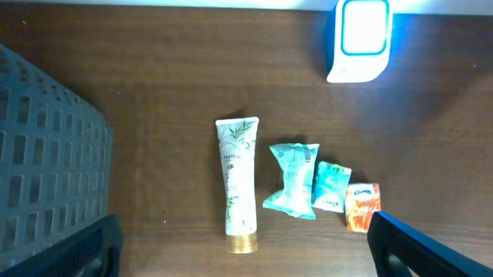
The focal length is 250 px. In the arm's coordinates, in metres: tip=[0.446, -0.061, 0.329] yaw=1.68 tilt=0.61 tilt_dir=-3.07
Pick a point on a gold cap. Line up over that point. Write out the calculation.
Gold cap: at (242, 243)
Where the gripper would land: (241, 189)
Error right in the image ≈ 0.001 m
Error up in the image ≈ -0.081 m
Image right, in the arm's axes = (cos(yaw), sin(yaw)) = (cos(1.68), sin(1.68)) = (-0.109, 0.994)
Image up, in the arm's axes = (-sin(yaw), cos(yaw)) = (-0.994, -0.109)
Move = error right × image right + error up × image up = 0.001 × (-0.109, 0.994) + (-0.081) × (-0.994, -0.109) = (0.080, 0.010) m
Target = tip + move = (0.446, -0.061) + (0.080, 0.010) = (0.526, -0.051) m
Length of the move = √(0.080² + 0.010²) = 0.081 m
Lined up before moving (within 0.02 m)? 0.081 ≥ 0.02, so no
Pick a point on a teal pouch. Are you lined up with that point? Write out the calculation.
Teal pouch: at (290, 201)
Where the gripper would land: (241, 189)
Error right in the image ≈ 0.074 m
Error up in the image ≈ -0.017 m
Image right, in the arm's axes = (cos(yaw), sin(yaw)) = (cos(1.68), sin(1.68)) = (-0.109, 0.994)
Image up, in the arm's axes = (-sin(yaw), cos(yaw)) = (-0.994, -0.109)
Move = error right × image right + error up × image up = 0.074 × (-0.109, 0.994) + (-0.017) × (-0.994, -0.109) = (0.009, 0.075) m
Target = tip + move = (0.446, -0.061) + (0.009, 0.075) = (0.455, 0.014) m
Length of the move = √(0.009² + 0.075²) = 0.076 m
Lined up (within 0.02 m)? 0.076 ≥ 0.02, so no
